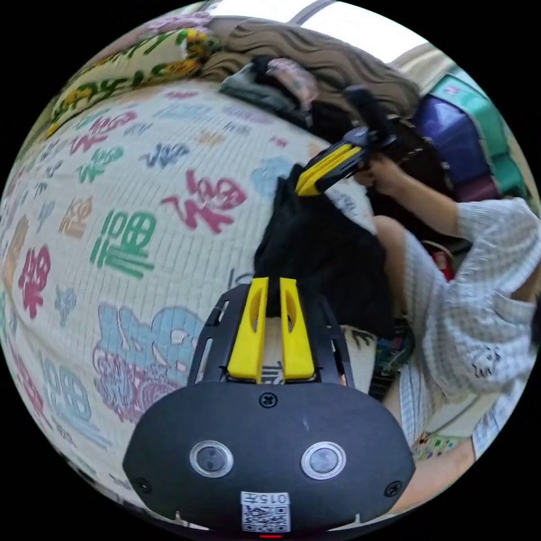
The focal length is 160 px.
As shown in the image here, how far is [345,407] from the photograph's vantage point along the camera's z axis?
4.1cm

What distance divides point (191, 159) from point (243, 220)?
0.531 feet

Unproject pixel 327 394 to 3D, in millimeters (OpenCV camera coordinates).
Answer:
(20, 43, 46)

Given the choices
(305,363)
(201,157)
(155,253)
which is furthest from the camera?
(201,157)

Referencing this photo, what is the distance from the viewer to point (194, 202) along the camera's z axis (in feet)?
0.676

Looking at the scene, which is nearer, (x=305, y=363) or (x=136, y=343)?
(x=305, y=363)

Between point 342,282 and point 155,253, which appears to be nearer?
point 155,253

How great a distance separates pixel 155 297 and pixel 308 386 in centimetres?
19.2

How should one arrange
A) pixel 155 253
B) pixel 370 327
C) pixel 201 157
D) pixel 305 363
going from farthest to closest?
1. pixel 370 327
2. pixel 201 157
3. pixel 155 253
4. pixel 305 363

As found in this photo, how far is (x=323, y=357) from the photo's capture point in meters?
0.066

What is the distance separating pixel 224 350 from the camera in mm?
69

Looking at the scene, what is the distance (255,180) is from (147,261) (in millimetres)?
226

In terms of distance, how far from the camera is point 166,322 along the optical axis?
16.0 cm

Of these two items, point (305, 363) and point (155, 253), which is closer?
point (305, 363)

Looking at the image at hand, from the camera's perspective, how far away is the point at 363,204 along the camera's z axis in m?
0.428

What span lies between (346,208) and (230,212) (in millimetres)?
311

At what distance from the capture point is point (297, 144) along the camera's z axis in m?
0.373

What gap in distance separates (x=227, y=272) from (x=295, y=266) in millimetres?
96

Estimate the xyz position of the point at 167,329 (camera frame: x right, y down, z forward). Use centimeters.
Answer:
(-12.5, 6.4, 15.9)

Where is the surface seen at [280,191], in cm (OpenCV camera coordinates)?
(1.5, -15.4, 26.6)

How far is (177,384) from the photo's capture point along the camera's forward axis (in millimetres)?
145

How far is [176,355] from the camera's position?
155 millimetres
